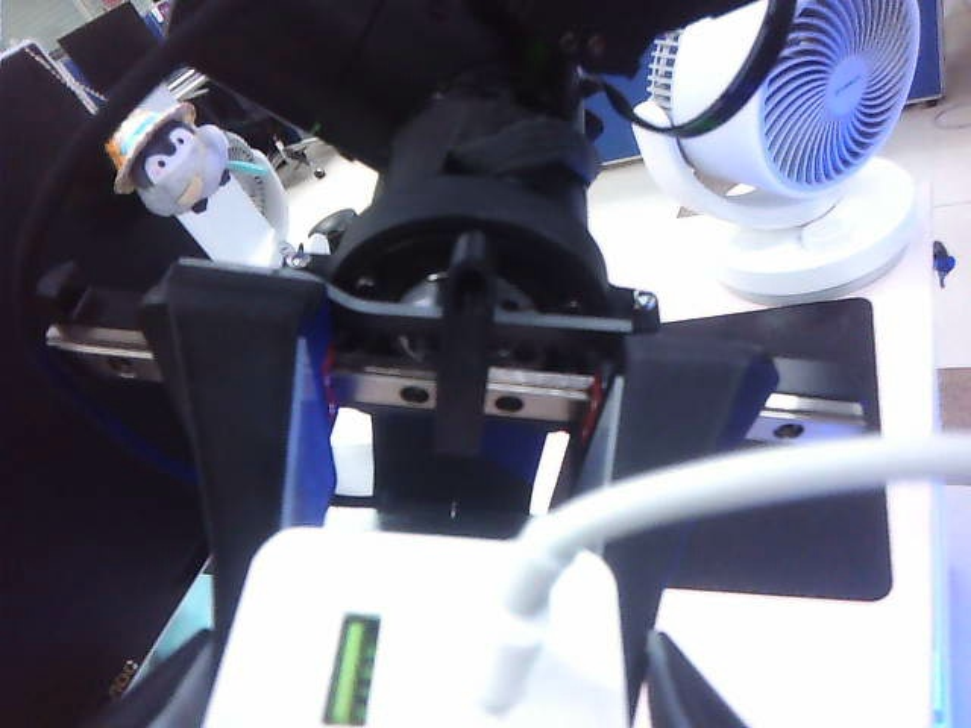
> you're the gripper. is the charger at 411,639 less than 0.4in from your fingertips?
No
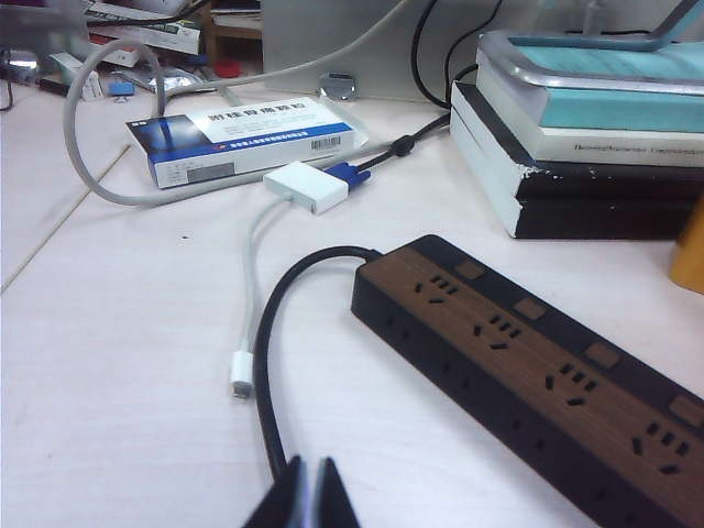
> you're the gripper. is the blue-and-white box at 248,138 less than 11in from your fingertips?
No
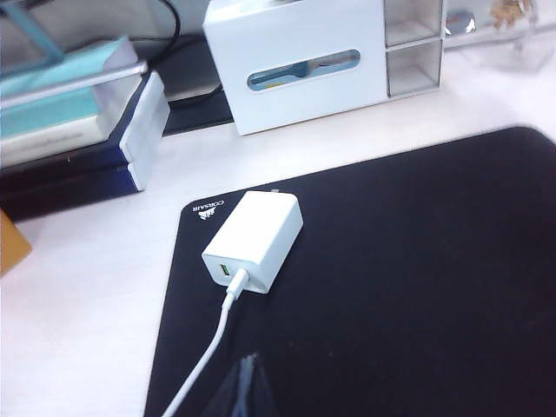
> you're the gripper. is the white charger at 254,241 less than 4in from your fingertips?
No
